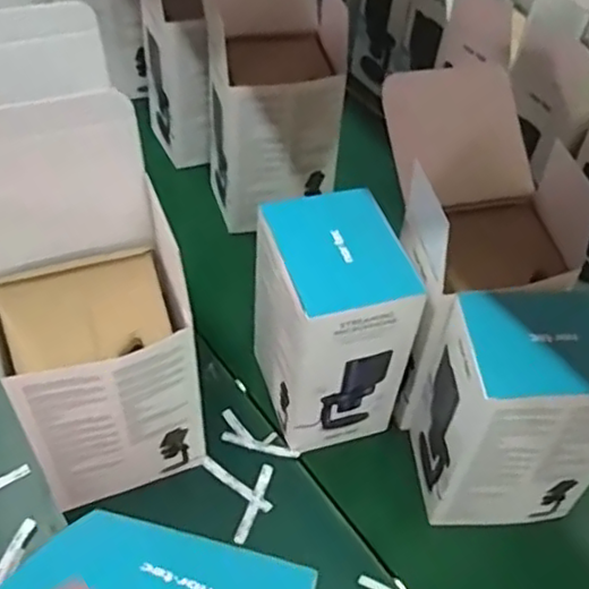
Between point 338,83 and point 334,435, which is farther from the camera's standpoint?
point 338,83

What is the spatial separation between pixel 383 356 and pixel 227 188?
38.3 centimetres

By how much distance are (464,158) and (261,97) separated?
26.2cm

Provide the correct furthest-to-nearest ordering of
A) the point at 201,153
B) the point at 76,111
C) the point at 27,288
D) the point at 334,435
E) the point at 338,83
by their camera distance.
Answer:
the point at 201,153 → the point at 338,83 → the point at 334,435 → the point at 27,288 → the point at 76,111

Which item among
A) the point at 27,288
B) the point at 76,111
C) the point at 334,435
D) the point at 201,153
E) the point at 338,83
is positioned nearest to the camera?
the point at 76,111

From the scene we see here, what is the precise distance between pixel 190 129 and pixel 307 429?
1.733 ft

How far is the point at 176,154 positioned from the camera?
1.089 metres

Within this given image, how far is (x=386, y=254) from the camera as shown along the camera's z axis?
0.641m

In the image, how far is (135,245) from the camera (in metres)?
0.619

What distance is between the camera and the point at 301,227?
0.658 m

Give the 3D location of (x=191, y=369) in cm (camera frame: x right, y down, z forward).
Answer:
(-8.8, 6.6, 61.6)

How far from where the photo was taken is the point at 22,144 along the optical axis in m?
0.537

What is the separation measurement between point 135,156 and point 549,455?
43.8cm

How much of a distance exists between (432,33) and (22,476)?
0.847 meters

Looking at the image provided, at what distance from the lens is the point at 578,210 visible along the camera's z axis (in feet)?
2.179

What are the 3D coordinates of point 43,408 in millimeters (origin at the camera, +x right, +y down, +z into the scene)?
(-200, 91, 572)

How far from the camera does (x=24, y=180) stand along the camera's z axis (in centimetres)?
55.4

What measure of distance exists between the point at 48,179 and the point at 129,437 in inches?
9.31

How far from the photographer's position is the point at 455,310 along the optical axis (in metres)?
0.617

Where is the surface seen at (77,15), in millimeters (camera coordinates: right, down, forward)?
(-190, -245, 642)

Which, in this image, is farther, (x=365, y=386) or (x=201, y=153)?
(x=201, y=153)

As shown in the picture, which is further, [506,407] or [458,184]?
[458,184]

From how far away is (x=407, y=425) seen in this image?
0.782 meters
